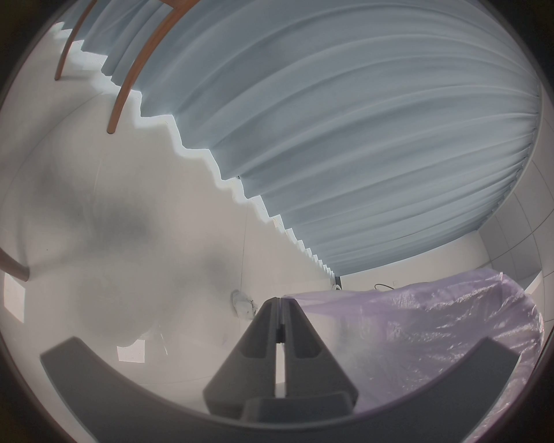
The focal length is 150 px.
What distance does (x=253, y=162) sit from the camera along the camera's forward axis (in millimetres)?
553

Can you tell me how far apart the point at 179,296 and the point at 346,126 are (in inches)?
31.13

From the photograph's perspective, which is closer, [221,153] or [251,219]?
[221,153]

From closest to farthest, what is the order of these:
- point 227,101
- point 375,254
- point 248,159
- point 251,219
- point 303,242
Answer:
1. point 227,101
2. point 248,159
3. point 251,219
4. point 303,242
5. point 375,254

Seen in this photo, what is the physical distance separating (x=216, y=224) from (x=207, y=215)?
0.165 ft

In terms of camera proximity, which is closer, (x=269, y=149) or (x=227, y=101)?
(x=227, y=101)

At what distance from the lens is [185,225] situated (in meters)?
0.425

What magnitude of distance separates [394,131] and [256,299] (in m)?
0.886

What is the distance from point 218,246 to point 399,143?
902mm

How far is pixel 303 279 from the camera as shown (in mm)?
1118

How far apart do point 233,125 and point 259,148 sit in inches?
5.12

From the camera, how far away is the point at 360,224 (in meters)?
1.026

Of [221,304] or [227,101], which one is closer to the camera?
[227,101]

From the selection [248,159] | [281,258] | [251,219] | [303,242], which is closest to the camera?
[248,159]

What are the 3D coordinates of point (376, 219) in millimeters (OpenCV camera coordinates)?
(728, -19, 976)

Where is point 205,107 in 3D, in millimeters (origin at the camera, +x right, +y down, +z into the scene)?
(-231, -372, 382)

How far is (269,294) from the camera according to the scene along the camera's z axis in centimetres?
69.9

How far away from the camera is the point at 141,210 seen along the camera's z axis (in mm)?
309

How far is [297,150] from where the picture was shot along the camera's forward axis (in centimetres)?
57.3

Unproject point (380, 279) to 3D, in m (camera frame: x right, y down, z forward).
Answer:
(1.591, 0.889, 1.951)

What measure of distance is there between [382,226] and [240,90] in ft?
4.073

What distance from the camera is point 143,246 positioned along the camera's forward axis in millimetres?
294

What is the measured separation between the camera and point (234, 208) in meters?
0.663
